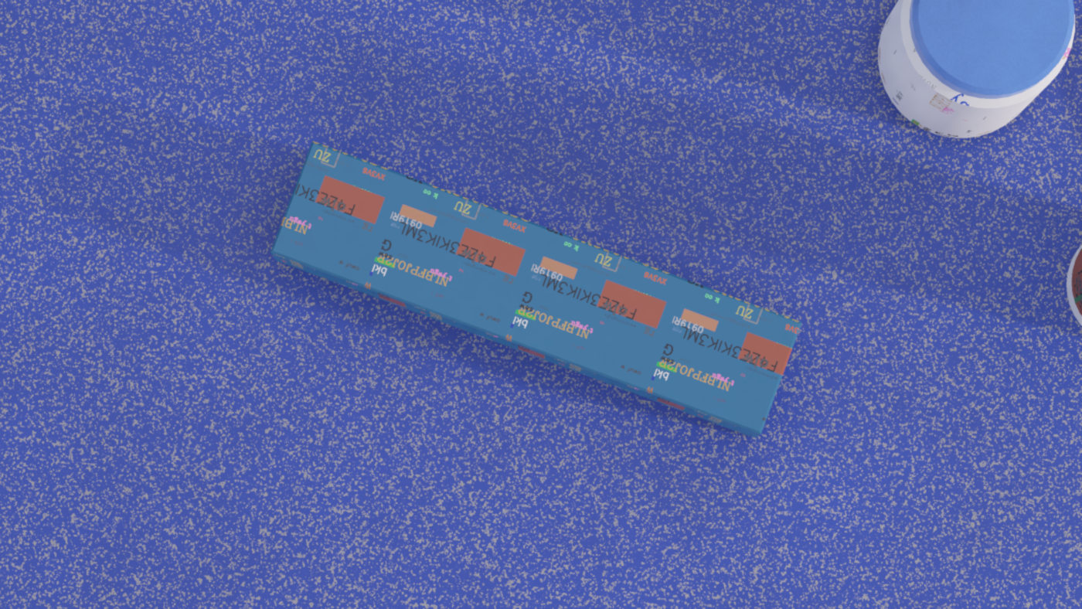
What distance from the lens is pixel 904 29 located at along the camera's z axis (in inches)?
59.11

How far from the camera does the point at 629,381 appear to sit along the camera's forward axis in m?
1.556

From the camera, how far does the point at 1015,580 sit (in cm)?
159.1

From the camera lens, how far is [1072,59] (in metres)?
1.605

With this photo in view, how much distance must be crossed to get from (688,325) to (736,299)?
2.1 cm

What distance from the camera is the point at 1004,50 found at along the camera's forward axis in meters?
1.482

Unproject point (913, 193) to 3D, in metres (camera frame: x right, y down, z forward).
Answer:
(0.141, -0.042, 1.601)

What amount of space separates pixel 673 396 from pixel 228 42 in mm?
220

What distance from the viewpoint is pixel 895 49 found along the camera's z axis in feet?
5.022

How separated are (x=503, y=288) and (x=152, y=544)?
0.167 metres

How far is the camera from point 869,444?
1.594 metres

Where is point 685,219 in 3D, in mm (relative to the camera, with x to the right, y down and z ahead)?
(55, -32, 1600)

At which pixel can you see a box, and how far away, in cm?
(535, 290), 155.8 cm

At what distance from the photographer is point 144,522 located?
5.220ft

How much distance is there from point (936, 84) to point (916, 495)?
177mm
